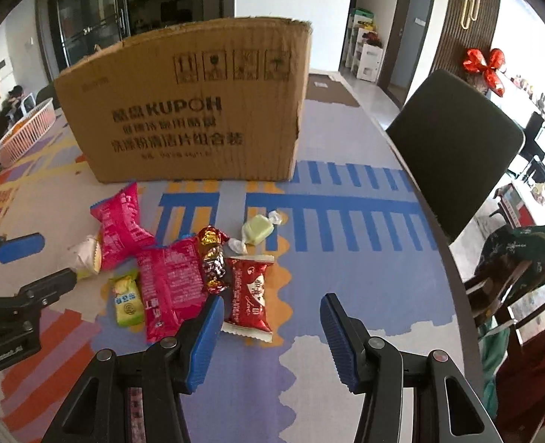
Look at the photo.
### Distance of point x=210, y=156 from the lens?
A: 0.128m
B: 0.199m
B

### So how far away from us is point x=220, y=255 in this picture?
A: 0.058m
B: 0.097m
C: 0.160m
C

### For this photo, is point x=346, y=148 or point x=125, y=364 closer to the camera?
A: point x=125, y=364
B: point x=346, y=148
A

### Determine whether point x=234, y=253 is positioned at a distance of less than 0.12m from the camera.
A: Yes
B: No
B

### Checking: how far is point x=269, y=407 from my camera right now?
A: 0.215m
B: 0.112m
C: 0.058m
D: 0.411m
B

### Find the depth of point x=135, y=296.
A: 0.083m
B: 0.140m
B

